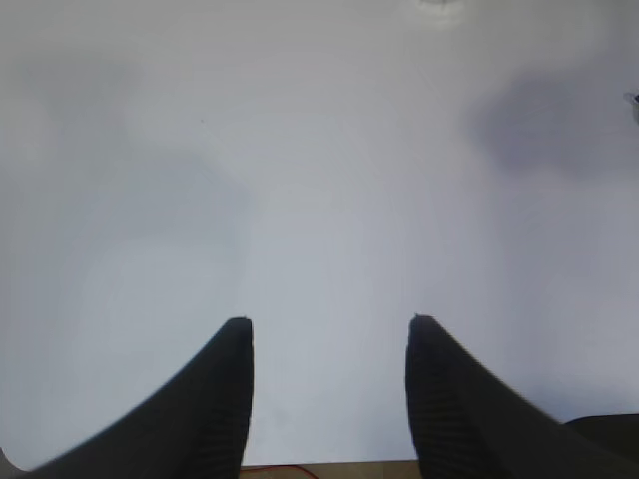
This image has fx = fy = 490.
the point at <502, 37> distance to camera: 0.349 m
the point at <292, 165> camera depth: 0.368 m
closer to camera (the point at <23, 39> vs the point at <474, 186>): the point at <474, 186>
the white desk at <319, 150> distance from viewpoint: 0.365 m
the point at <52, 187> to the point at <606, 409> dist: 0.436 m
